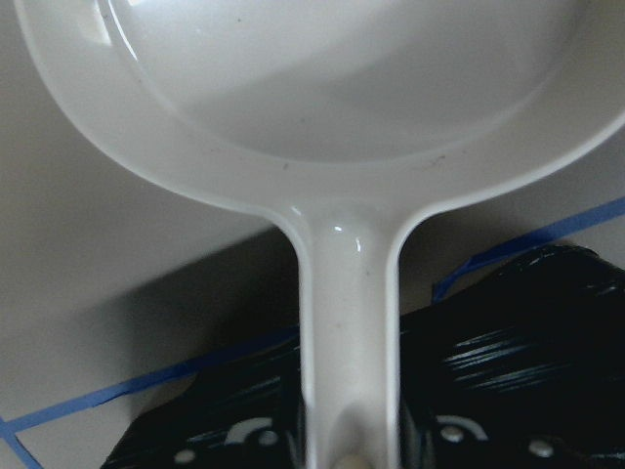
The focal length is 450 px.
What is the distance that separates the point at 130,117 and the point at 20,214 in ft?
0.40

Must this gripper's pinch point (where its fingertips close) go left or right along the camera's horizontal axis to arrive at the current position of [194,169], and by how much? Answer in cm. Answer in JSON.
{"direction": "left", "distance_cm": 5.4}

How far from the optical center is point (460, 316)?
0.765 feet

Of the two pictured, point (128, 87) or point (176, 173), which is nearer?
point (176, 173)

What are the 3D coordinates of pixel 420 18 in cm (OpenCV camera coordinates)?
(4.2, -8.6, 17.8)

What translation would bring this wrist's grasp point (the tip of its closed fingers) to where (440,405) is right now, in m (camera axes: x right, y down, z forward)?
(0.042, 0.015, 0.034)

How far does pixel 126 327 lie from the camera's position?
0.26m

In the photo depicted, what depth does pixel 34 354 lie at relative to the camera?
0.27 m

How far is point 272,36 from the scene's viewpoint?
18.2 cm

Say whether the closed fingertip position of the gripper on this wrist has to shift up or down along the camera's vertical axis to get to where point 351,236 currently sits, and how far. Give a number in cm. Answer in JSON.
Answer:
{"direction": "up", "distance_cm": 5.7}

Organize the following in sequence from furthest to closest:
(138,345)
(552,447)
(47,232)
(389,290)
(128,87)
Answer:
(138,345)
(47,232)
(128,87)
(389,290)
(552,447)

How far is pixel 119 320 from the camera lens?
10.30 inches

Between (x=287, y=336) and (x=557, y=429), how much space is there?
14.5 centimetres

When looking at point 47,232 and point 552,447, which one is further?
point 47,232

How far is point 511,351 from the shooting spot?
0.20 m

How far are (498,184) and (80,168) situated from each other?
200mm

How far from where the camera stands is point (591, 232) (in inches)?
9.66

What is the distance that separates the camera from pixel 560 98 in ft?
0.55

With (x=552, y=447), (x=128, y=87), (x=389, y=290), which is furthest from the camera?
(x=128, y=87)

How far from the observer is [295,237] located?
0.448 ft

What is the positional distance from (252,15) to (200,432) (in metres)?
0.20

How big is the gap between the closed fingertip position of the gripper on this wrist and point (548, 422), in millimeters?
80

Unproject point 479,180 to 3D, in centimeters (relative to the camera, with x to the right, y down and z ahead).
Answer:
(5.4, -1.8, 14.9)

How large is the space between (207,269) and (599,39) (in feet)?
0.68

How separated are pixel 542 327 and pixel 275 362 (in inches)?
5.50

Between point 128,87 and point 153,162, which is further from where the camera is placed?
point 128,87

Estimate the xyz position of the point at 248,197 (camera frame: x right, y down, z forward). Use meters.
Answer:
(-0.022, -0.013, 0.150)
